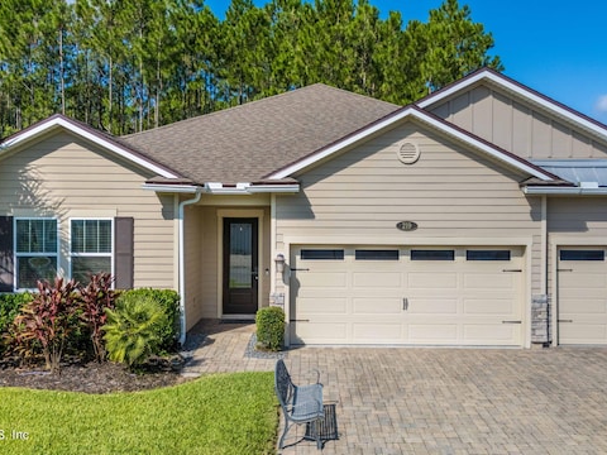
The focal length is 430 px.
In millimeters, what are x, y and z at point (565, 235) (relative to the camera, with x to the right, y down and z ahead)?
(5446, 171, 8808)

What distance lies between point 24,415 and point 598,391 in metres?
8.22

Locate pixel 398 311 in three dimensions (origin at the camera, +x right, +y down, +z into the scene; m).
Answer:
(2.01, 1.77, 9.01)

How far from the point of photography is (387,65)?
19777mm

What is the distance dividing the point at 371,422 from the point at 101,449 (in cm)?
320

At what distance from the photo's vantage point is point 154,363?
7.72 m

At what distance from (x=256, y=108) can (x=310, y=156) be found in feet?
20.6

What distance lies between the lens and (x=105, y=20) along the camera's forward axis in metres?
21.2

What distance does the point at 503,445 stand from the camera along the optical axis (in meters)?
4.98

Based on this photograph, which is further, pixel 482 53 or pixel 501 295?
pixel 482 53

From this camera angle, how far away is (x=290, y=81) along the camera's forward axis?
2093 centimetres

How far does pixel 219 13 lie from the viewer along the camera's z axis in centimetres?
2220

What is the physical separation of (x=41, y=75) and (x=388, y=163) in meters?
20.5

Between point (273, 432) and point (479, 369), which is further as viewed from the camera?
point (479, 369)

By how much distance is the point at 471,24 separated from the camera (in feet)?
65.9

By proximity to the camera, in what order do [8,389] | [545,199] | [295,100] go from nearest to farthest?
[8,389], [545,199], [295,100]

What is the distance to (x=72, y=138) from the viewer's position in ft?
29.1

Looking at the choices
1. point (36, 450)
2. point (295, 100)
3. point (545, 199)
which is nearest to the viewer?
point (36, 450)

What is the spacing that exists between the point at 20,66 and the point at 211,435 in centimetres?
2298

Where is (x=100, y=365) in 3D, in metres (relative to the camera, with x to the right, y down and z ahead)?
(-3.48, 2.38, 7.52)

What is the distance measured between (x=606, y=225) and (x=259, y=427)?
8022 millimetres

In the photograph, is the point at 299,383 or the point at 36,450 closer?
the point at 36,450

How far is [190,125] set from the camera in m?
13.0
